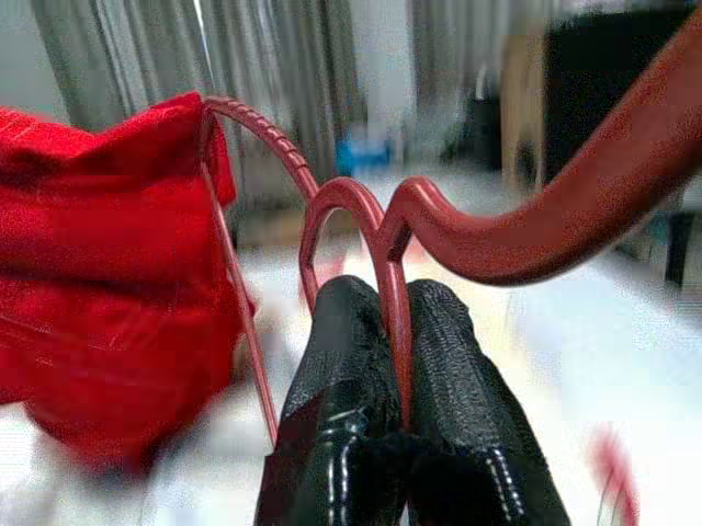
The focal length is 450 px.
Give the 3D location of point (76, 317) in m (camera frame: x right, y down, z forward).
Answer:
(-0.158, 0.035, 0.253)

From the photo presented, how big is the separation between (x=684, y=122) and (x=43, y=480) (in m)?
0.374

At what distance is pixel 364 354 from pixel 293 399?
0.012 m

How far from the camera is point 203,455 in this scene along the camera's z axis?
26.4 cm

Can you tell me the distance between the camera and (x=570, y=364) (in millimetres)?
376

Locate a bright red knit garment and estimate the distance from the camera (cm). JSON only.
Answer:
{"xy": [99, 297], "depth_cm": 25.8}

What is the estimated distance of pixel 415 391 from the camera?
0.065 meters

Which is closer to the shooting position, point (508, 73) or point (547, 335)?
point (547, 335)

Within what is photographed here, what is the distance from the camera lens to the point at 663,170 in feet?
0.150

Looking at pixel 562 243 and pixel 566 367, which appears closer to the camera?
pixel 562 243

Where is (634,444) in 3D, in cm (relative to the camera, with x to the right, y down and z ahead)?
(18.7, 12.4, 29.2)

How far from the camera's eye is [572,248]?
5.1 centimetres

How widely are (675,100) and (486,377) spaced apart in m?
0.041

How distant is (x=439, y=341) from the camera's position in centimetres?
6.9

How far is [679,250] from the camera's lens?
2.545 feet

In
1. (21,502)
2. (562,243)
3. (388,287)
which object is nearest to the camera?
(562,243)

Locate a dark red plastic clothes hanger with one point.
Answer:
(516, 230)

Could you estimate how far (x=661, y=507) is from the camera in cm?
25.2

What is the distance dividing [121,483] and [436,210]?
0.295 meters
